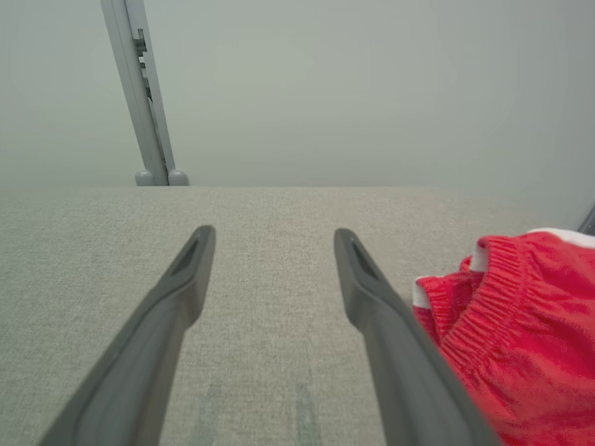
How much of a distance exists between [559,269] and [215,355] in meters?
0.187

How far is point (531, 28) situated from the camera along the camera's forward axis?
20.10 inches

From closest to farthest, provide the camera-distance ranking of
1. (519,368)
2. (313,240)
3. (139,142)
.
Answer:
(519,368)
(313,240)
(139,142)

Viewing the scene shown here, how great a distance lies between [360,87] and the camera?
55.6 cm

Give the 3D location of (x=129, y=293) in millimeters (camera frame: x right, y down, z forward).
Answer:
(-122, 51, 211)

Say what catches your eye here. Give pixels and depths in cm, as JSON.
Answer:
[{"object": "waistband", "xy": [476, 298], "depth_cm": 14.2}]

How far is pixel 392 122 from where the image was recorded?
1.950 ft

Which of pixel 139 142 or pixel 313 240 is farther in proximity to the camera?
pixel 139 142

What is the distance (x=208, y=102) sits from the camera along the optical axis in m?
0.555

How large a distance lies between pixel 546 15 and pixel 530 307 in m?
0.611

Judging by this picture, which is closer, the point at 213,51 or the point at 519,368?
the point at 519,368

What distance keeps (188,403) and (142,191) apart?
0.909ft

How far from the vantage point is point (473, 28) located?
509mm

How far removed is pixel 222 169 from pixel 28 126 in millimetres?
381

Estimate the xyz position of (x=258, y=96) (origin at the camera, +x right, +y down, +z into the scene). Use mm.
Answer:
(-74, -235, 555)

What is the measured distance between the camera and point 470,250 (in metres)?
0.283

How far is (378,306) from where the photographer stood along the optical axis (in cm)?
7.7

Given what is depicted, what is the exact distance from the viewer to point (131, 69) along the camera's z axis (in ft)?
1.674
